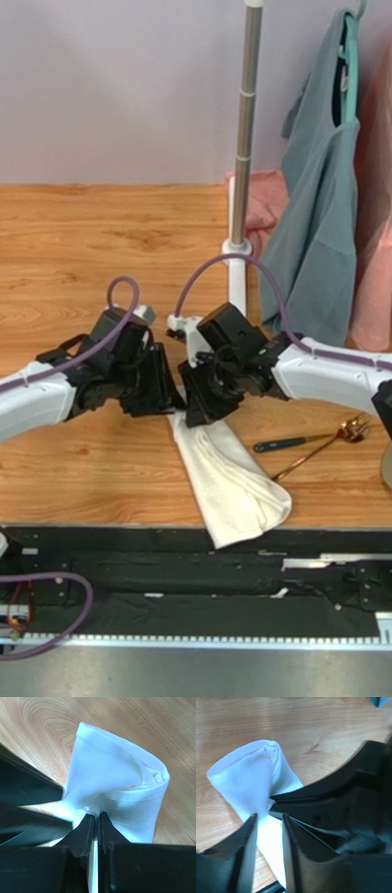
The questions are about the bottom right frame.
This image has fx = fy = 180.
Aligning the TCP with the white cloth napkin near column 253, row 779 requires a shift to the left.
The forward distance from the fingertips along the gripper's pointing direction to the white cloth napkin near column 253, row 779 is 2.4 centimetres.
